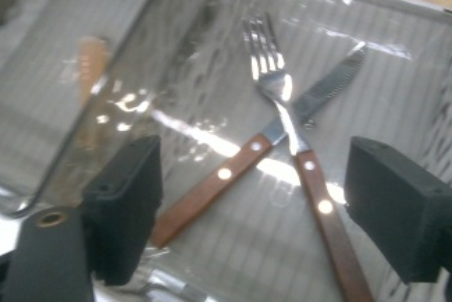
Query: Suppose the image is mirrored top-to-bottom; is the fork at pixel [270, 75] then positioned higher in it than the wooden handle at pixel [192, 205]?
Result: no
Query: Wiping the photo from its right edge toward its left edge, which gets reached sooner, the wooden handle at pixel [192, 205] or the fork at pixel [270, 75]?
Result: the fork
Query: In a left-right flipped copy of this picture, which side would the fork at pixel [270, 75] be on relative to the wooden handle at pixel [192, 205], right or left?
Result: left
